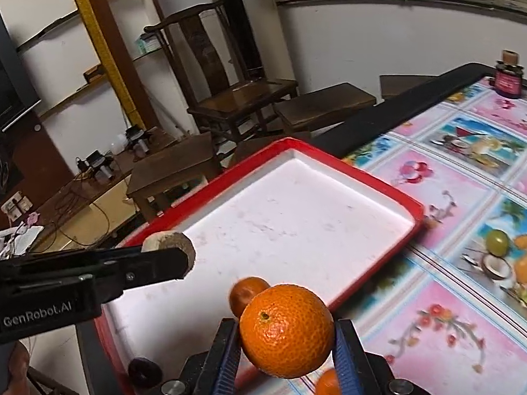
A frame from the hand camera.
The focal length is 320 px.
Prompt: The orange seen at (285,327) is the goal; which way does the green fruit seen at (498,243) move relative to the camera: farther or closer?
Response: Closer.

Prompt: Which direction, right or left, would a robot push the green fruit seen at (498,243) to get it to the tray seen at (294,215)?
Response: Left.

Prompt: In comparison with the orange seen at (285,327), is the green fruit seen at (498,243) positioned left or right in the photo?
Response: Right.

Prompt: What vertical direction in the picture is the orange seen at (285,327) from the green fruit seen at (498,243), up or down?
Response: Down.

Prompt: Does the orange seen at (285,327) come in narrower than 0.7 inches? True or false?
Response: False.

